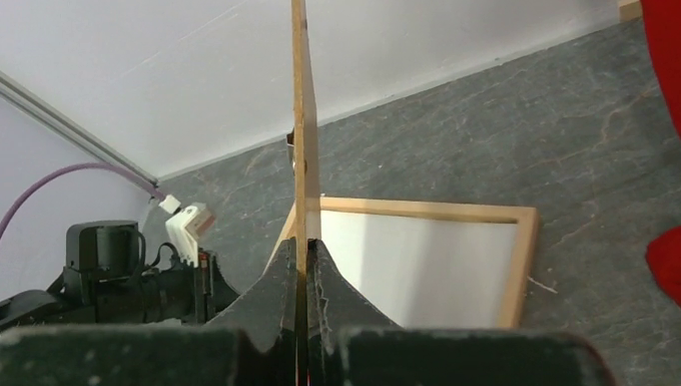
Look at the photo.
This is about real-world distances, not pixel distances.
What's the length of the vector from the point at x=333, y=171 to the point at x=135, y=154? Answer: 517 millimetres
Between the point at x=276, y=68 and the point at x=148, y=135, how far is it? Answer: 354 millimetres
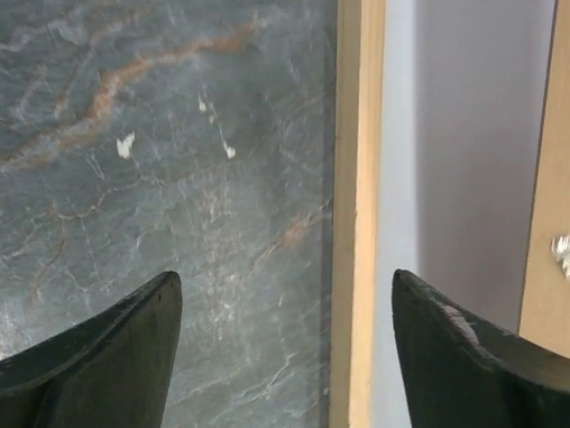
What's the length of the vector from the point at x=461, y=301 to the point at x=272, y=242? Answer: 161 millimetres
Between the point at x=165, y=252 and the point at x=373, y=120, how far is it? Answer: 120 millimetres
